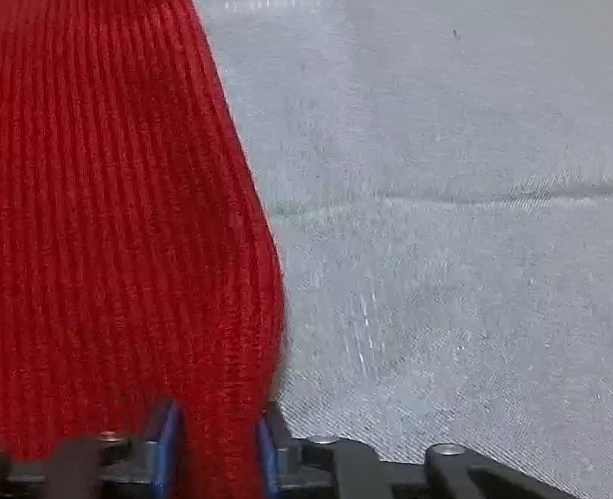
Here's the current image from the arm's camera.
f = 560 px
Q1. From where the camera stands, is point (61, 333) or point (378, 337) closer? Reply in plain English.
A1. Point (61, 333) and point (378, 337) differ in depth, and the closer of them is point (61, 333).

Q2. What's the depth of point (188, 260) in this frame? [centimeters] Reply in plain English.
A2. The z-distance from the camera to point (188, 260) is 18.1 cm.

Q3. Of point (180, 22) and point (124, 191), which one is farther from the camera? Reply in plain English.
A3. When point (124, 191) and point (180, 22) are compared by camera distance, the farther is point (180, 22).

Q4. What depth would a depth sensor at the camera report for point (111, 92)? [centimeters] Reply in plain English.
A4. Point (111, 92) lies at roughly 21.2 cm from the camera.

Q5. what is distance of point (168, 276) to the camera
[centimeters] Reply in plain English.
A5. From where the picture was taken, point (168, 276) is about 17.7 cm away.

